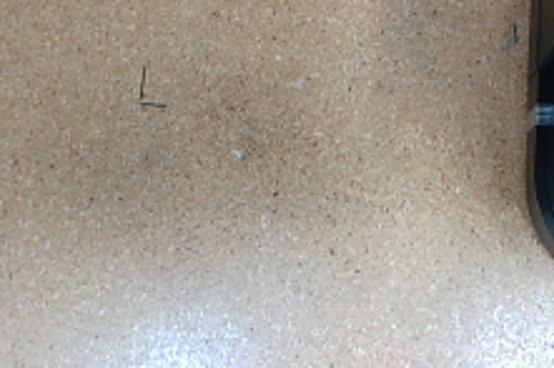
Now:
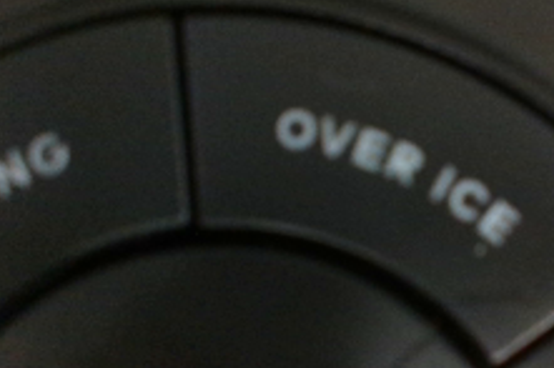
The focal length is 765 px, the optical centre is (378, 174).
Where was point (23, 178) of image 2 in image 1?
out of view
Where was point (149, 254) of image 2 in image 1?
out of view
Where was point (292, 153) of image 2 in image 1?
out of view
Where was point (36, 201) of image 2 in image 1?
out of view
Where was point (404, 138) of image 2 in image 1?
out of view
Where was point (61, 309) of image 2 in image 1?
out of view
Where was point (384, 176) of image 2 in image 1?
out of view
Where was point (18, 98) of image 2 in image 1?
out of view
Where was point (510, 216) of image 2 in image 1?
out of view
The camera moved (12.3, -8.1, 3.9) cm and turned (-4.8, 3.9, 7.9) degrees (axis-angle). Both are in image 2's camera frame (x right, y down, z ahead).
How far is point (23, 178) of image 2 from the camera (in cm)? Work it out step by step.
Same point in image 1: out of view, so can't triangulate
Depth: about 4.6 cm
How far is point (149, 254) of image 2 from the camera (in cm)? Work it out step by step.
Same point in image 1: out of view, so can't triangulate
Depth: about 4.6 cm
